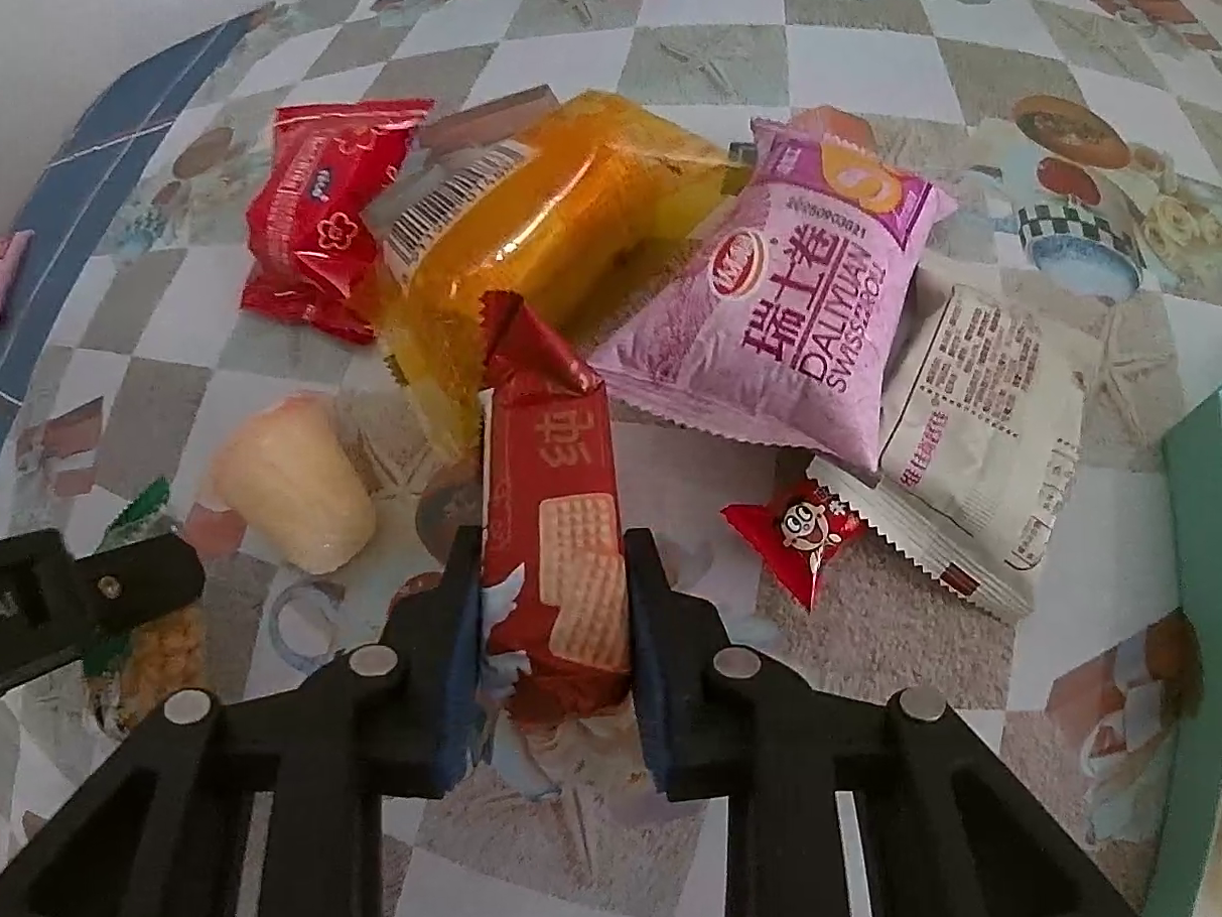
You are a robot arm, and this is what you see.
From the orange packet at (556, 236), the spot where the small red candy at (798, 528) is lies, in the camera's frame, 2.0 in right, 2.6 in down and 1.4 in back.
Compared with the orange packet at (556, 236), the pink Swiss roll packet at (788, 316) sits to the right in the photo.
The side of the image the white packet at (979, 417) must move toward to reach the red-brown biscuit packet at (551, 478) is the left.
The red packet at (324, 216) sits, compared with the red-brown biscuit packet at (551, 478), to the left in the photo.
